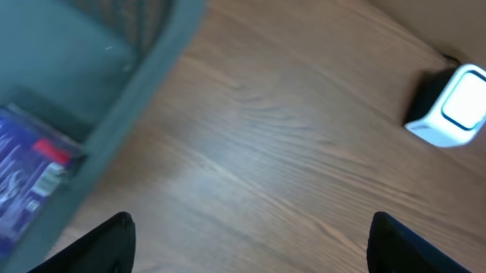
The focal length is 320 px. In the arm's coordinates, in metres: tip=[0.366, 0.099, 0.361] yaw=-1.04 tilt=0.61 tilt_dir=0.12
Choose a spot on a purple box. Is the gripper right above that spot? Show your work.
Purple box: at (5, 166)
Spot straight below the gripper: (176, 166)
Gap right in the picture ≈ -0.179 m
Gap up in the picture ≈ 0.005 m
Picture right, in the arm's axes = (cos(yaw), sin(yaw)) = (cos(-1.04), sin(-1.04)) = (0.506, -0.862)
Picture up, in the arm's axes = (-sin(yaw), cos(yaw)) = (0.862, 0.506)
Move = gap right · picture right + gap up · picture up = -0.179 · (0.506, -0.862) + 0.005 · (0.862, 0.506) = (-0.086, 0.157) m
Goal = tip + move = (0.366, 0.099) + (-0.086, 0.157) = (0.280, 0.256) m
Distance to move = √((-0.086)² + 0.157²) = 0.179 m
Lined up (within 0.02 m)? 0.179 ≥ 0.02, so no
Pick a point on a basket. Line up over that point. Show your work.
Basket: at (67, 17)
Spot straight below the gripper: (176, 166)
Gap right in the picture ≈ -0.145 m
Gap up in the picture ≈ 0.191 m
Picture right, in the arm's axes = (cos(yaw), sin(yaw)) = (cos(-1.04), sin(-1.04)) = (0.506, -0.862)
Picture up, in the arm's axes = (-sin(yaw), cos(yaw)) = (0.862, 0.506)
Move = gap right · picture right + gap up · picture up = -0.145 · (0.506, -0.862) + 0.191 · (0.862, 0.506) = (0.091, 0.222) m
Goal = tip + move = (0.366, 0.099) + (0.091, 0.222) = (0.457, 0.321) m
Distance to move = √(0.091² + 0.222²) = 0.240 m
Lined up before the move (within 0.02 m)? 0.240 ≥ 0.02, so no
